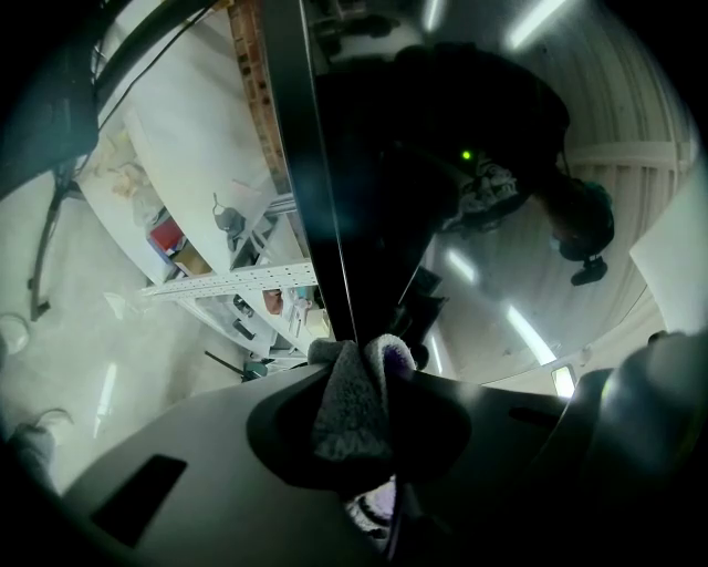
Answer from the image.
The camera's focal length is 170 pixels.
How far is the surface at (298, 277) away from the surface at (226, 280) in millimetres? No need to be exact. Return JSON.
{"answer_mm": 276}
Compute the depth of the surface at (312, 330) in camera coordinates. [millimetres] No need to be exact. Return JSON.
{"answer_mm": 1209}
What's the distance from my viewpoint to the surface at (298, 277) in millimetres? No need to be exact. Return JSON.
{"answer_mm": 542}
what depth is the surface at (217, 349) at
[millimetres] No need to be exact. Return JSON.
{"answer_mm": 1018}
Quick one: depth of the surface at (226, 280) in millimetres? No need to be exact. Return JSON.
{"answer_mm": 522}
